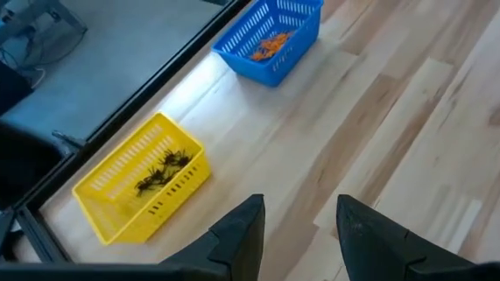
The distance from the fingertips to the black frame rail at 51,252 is 41.2 cm.
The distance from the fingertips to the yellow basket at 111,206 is 36.9 cm.
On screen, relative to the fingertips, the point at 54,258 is lower.
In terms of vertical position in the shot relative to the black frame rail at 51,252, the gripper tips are further up.
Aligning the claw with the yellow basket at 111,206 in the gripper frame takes 23.9 cm left and 13.6 cm down.
